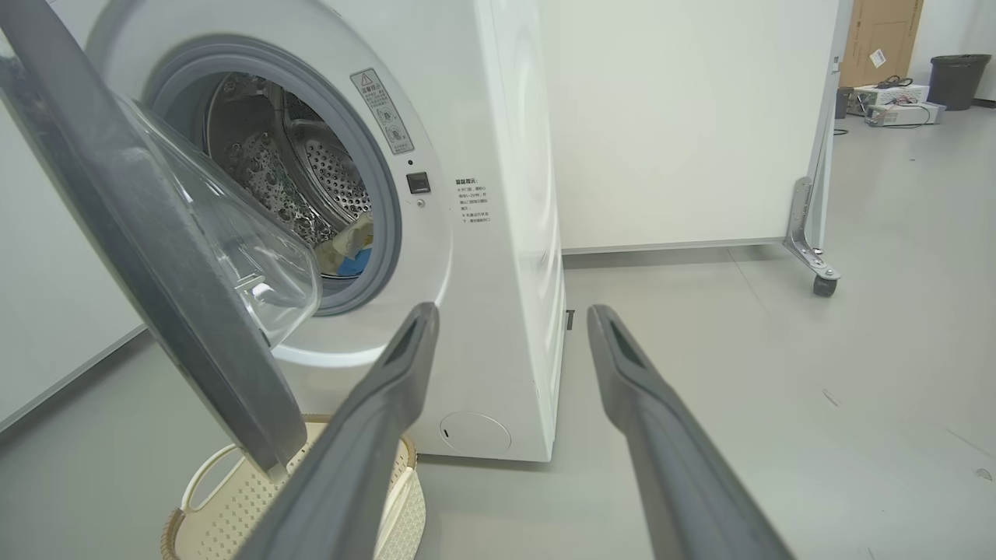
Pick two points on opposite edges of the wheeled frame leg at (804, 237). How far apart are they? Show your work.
Actual size ≈ 24.8 cm
Edges: (792, 195), (822, 296)
Apparent size = √((822 - 792)² + (296 - 195)²) = 105 px
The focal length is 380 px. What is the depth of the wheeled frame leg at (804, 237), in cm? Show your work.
Depth = focal length · actual size / apparent size = 380 · 24.8 / 105 = 89.8 cm
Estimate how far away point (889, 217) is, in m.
1.15
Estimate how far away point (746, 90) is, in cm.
79.1
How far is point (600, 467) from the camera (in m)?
0.60
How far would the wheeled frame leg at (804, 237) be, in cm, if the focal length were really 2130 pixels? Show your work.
Depth = focal length · actual size / apparent size = 2130 · 24.8 / 105 = 503.1 cm
